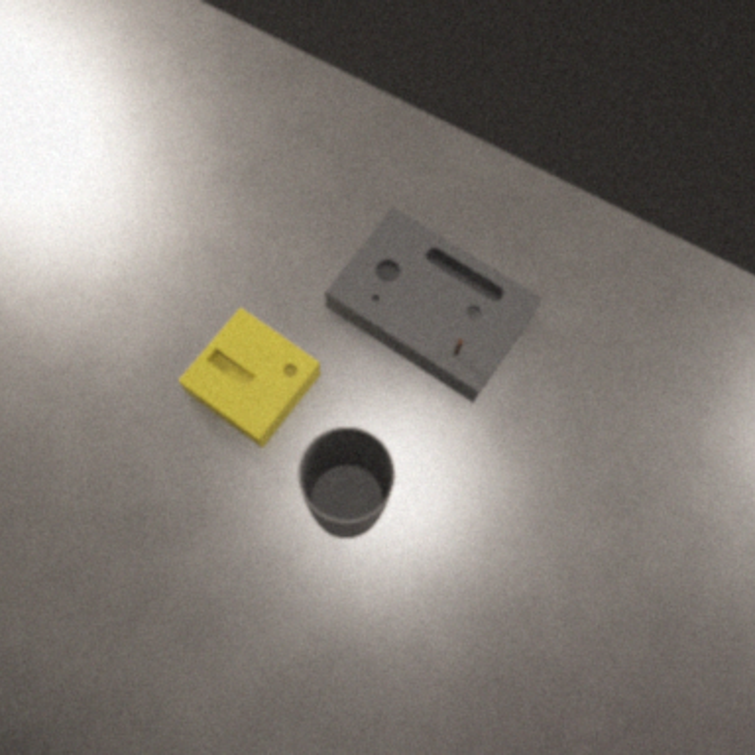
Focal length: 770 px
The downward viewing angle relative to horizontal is 71°.
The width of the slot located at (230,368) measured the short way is 15 mm.
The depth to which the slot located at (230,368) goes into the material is 14 mm.
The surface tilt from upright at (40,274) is 90°.
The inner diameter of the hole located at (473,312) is 15 mm.
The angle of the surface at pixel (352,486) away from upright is 90°.
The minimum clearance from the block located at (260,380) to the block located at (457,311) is 60 mm.
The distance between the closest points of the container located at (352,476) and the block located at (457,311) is 112 mm.
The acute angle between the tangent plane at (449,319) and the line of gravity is 90°.
